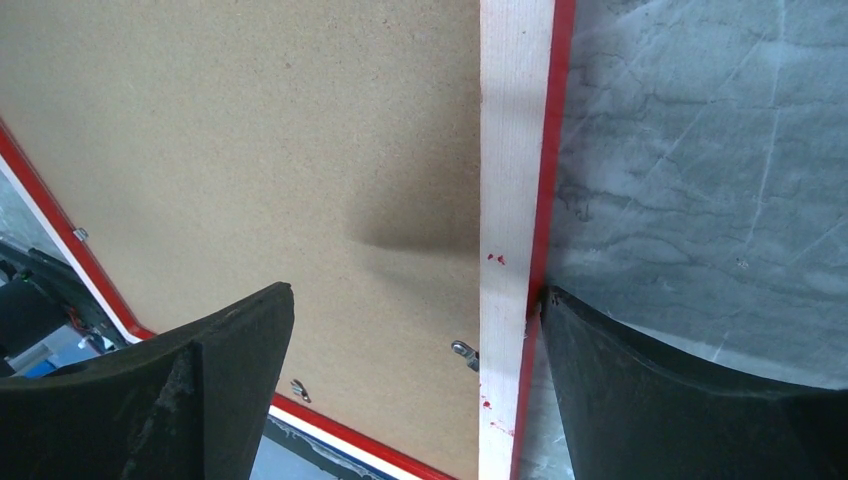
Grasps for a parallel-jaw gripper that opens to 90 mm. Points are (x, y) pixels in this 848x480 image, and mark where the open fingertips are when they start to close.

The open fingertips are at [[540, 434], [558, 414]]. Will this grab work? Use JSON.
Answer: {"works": false, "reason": "too_narrow"}

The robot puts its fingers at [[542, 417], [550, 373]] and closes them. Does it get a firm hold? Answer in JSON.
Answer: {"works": false, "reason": "finger_hits_object"}

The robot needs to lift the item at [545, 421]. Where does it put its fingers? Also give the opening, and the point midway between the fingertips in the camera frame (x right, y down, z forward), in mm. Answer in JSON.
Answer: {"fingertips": [[518, 409], [583, 430]], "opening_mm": 28, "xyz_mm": [51, 78, 186]}

